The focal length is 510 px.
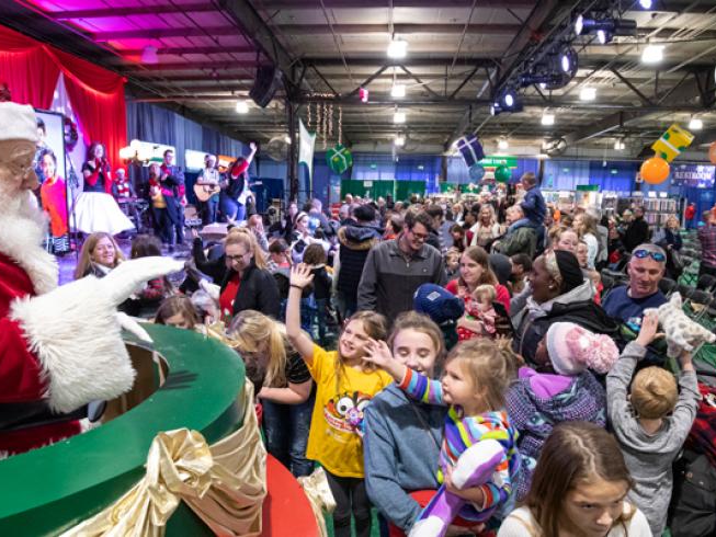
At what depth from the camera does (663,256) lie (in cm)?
307

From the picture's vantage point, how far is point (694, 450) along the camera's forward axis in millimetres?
2266

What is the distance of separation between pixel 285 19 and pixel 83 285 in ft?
29.8

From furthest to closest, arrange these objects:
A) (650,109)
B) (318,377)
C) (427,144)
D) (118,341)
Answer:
(427,144) > (650,109) > (318,377) > (118,341)

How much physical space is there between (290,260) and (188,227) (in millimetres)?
8376

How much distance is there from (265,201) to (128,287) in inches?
828

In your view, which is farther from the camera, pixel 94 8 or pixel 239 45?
pixel 239 45

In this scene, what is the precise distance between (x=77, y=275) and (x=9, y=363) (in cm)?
310

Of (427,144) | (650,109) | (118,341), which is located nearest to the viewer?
(118,341)

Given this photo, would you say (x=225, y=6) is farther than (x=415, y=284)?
Yes

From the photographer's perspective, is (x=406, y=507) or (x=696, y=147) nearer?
(x=406, y=507)

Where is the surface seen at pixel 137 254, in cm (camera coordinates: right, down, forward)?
(-172, -11, 394)

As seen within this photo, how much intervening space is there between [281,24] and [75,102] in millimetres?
4400

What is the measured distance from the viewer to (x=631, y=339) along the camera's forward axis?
2.69 m

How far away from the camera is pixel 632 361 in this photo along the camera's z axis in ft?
7.31

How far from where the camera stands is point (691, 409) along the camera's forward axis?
2.12 metres

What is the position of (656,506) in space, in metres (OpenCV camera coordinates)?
(1.23, 0.99, 2.15)

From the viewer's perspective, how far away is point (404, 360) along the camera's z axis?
2.08 meters

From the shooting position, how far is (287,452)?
9.25ft

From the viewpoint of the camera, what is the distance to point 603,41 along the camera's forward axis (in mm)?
6573

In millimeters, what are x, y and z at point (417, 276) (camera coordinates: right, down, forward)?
(436, 61, 3801)

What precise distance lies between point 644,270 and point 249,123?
20745 millimetres

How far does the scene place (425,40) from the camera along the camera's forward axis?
10029 mm
